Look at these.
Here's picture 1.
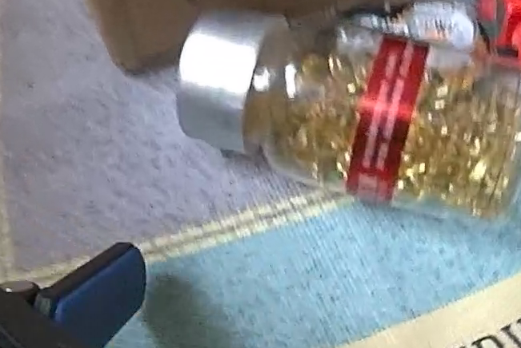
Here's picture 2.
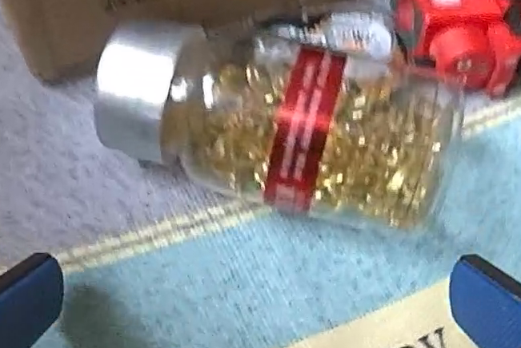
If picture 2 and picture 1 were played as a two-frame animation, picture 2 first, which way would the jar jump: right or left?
right

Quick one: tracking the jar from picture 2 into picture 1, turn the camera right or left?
right

